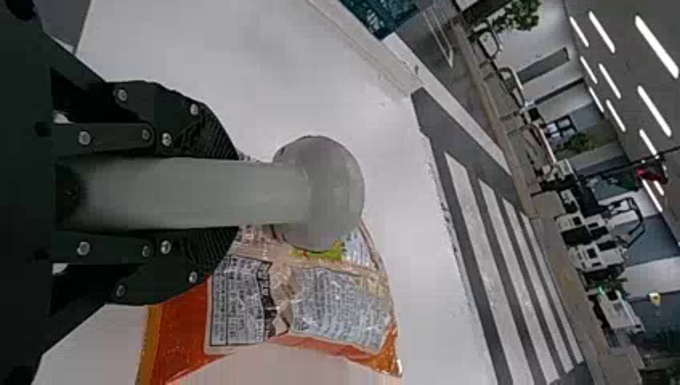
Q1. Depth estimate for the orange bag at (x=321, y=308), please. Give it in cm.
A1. Approximately 24.3 centimetres.

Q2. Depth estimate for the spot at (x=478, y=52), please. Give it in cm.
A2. Approximately 837.7 centimetres.

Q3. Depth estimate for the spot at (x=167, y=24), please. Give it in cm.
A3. Approximately 32.8 centimetres.

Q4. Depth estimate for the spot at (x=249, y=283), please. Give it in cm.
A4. Approximately 22.2 centimetres.

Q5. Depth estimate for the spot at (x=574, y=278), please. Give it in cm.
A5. Approximately 653.4 centimetres.

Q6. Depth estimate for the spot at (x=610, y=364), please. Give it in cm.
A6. Approximately 511.0 centimetres.

